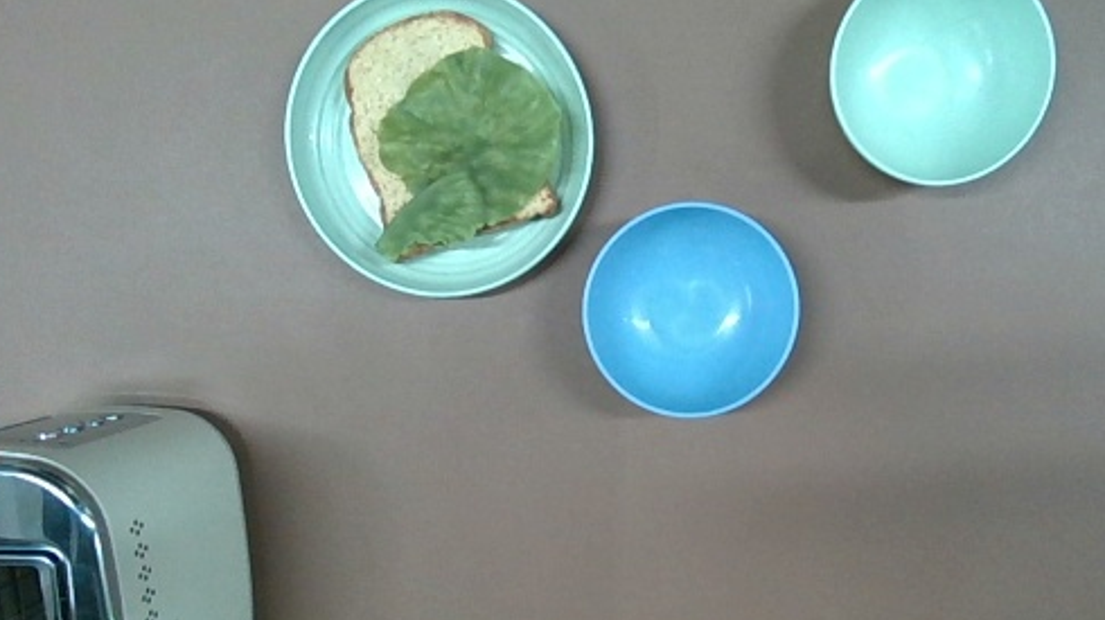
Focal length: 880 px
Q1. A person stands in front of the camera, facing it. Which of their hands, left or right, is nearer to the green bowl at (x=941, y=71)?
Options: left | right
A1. left

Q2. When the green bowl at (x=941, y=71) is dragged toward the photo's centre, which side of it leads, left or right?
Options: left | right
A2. left

